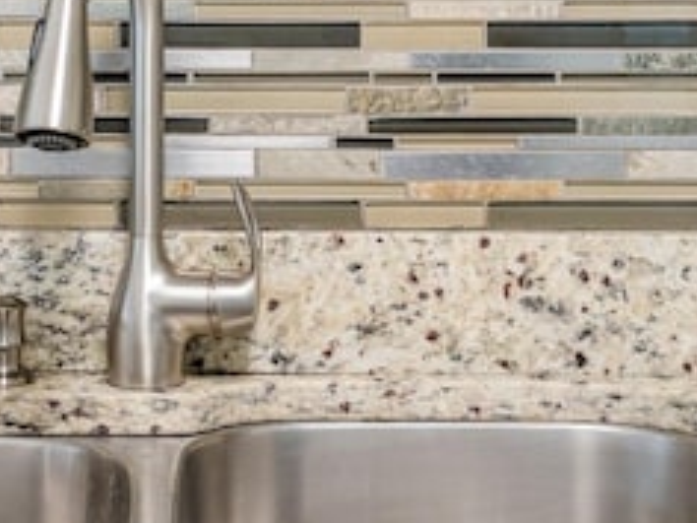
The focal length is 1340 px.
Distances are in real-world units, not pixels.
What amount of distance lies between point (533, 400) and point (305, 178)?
0.89 feet

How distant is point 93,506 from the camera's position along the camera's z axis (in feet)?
3.41

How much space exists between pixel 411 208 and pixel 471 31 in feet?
0.55

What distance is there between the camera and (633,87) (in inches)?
48.7

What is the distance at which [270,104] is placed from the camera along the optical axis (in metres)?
1.20

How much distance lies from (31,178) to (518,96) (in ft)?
1.45

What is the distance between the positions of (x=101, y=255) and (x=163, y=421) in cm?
17

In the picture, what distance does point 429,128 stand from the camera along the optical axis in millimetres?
1217

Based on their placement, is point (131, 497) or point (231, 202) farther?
point (231, 202)

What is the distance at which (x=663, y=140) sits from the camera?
4.08ft

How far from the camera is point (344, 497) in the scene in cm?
113

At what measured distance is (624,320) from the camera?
3.98 ft

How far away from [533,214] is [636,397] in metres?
0.19

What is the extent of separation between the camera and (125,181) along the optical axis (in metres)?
1.18

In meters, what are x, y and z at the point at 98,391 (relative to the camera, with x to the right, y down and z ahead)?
(-0.20, 0.11, 1.08)

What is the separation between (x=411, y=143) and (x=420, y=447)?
27 centimetres

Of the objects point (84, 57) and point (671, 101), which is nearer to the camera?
point (84, 57)

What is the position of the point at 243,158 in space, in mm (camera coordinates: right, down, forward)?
(-94, -92, 1198)

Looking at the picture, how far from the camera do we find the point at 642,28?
48.5 inches

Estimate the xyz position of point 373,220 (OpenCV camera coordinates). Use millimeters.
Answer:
(21, -38, 1217)
